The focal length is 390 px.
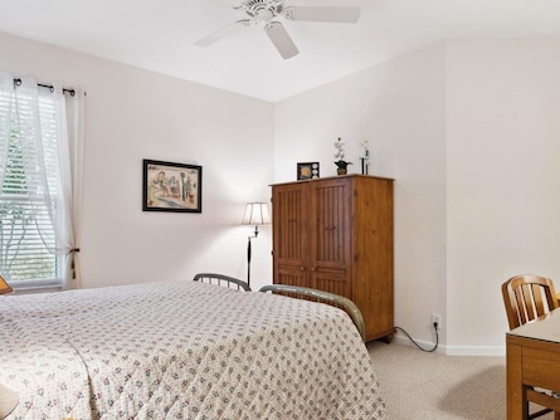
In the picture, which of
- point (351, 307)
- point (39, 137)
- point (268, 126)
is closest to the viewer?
point (351, 307)

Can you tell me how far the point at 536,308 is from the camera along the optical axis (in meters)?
2.31

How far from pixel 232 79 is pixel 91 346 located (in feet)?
11.7

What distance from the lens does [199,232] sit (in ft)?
14.6

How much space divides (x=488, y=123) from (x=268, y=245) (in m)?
2.81

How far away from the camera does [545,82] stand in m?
3.59

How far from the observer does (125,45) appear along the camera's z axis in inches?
141

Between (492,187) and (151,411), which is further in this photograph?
(492,187)

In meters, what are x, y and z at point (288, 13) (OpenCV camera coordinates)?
(0.06, -1.34, 2.75)

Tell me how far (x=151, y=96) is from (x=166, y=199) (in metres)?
1.08

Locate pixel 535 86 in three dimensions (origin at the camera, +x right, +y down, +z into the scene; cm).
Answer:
(226, -109, 361)

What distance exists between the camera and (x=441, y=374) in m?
3.08

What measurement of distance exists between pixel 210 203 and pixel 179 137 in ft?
2.66

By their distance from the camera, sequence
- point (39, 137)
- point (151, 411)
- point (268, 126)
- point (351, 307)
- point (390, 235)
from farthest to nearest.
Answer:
point (268, 126) > point (390, 235) > point (39, 137) > point (351, 307) > point (151, 411)

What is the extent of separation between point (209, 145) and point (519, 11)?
3127mm

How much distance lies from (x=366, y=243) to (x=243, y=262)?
1.77m

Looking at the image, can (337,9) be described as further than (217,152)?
No

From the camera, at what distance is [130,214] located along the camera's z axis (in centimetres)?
391

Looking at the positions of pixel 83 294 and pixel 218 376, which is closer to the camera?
pixel 218 376

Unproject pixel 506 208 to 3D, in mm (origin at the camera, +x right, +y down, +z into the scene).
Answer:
(2023, -12, 3586)

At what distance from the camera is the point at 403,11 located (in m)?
3.13

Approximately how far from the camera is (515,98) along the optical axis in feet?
11.9

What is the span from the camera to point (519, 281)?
7.11ft
